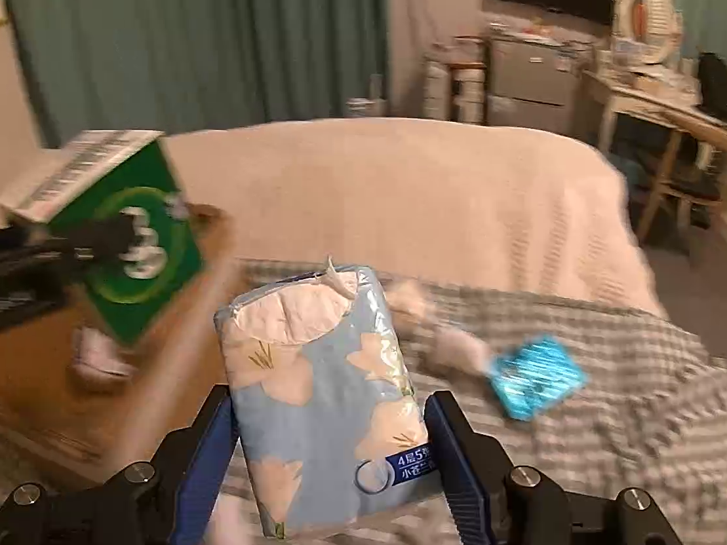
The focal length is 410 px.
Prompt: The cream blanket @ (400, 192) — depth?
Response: 574 millimetres.

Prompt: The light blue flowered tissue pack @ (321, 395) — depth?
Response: 97 millimetres.

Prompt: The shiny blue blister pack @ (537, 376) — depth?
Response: 377 millimetres.

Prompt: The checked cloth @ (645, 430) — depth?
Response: 304 millimetres.

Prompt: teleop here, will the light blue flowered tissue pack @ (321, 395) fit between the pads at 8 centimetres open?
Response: Yes.

